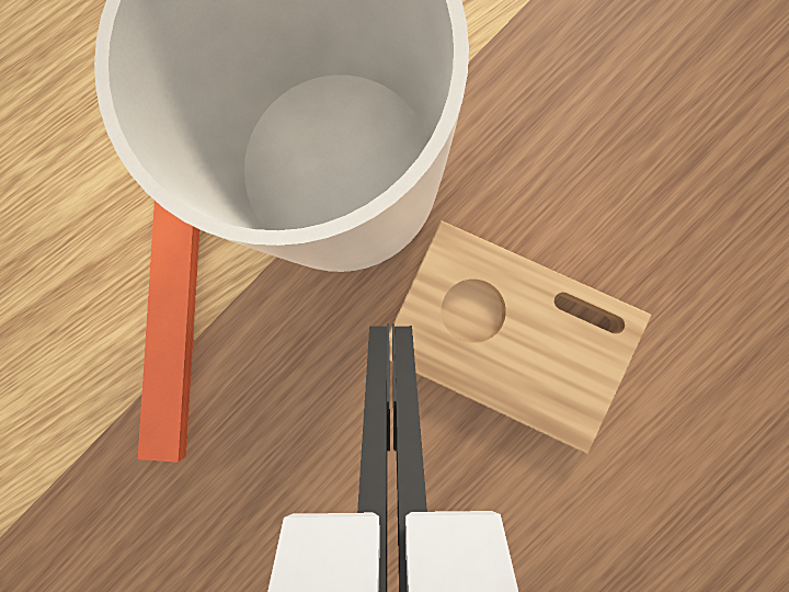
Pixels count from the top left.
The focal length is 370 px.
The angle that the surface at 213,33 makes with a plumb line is 0 deg.
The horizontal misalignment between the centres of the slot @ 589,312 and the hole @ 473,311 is 5cm.
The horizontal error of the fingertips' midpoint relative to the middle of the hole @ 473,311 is 3cm.
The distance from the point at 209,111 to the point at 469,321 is 13cm.
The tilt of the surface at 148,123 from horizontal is 90 deg.
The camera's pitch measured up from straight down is 3 deg.
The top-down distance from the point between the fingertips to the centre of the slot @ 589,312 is 8cm.
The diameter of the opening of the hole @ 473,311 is 3cm.
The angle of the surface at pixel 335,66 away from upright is 2 deg.
